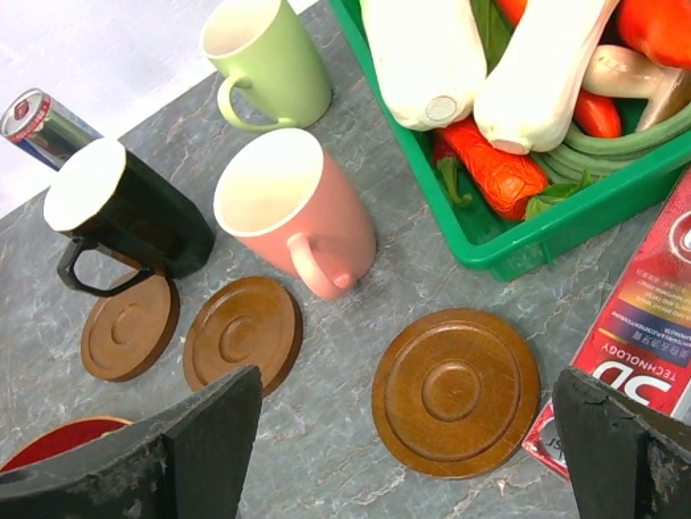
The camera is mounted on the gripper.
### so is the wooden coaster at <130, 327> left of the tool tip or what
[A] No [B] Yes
[B]

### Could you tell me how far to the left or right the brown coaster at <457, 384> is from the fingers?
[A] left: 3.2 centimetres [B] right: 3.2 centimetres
[B]

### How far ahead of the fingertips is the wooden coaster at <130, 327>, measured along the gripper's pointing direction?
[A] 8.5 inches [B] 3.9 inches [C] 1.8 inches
[A]

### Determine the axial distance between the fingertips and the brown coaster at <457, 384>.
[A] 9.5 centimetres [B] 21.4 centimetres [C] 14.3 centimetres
[A]

